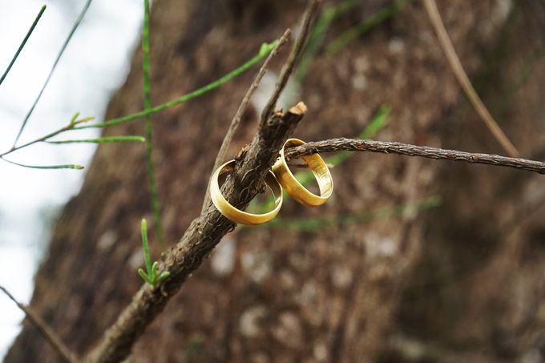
What distance is there between the thin twig located at [241, 112] and the spot at pixel [190, 248]? (in millimeters) Answer in a sentence. The distance of the thin twig located at [241, 112] from the spot at pixel [190, 248] is about 42 millimeters.
What distance is there between the green pine needle located at [191, 94] and the small green sprig located at [147, 260]? (in millimeters) Answer in a sentence. The distance of the green pine needle located at [191, 94] from the small green sprig located at [147, 260] is about 51 millimeters.
What distance is there between the spot at pixel [280, 119] and the gold wedding ring located at [237, 212]? (in millimeters) Answer in a sentence. The distance of the spot at pixel [280, 119] from the gold wedding ring located at [237, 212] is about 30 millimeters.
What distance is there between the spot at pixel [194, 233] and the spot at pixel [179, 274]? (in millimeters) Answer in a sentence. The distance of the spot at pixel [194, 233] from the spot at pixel [179, 274] is about 18 millimeters.
Is the green pine needle located at [191, 94] located more distant from the camera compared to the spot at pixel [280, 119]? Yes or no? Yes
Give the depth of the gold wedding ring located at [237, 212] relative to the camera. (in millimeters) Answer in a sentence. The scene depth at the gold wedding ring located at [237, 212] is 205 millimeters.
How far does the camera sit from the small green sprig located at [147, 260]? (in millimeters) Answer in a sentence. Seen from the camera, the small green sprig located at [147, 260] lies at a depth of 221 millimeters.
